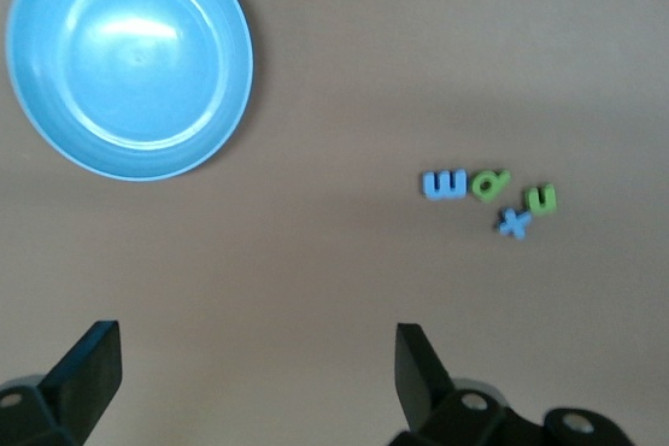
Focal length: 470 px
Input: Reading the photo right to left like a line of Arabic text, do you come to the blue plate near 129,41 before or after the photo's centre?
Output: After.
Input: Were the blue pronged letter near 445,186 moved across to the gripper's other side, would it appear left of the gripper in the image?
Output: Yes.
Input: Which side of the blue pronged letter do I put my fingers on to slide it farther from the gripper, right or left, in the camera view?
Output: Left.
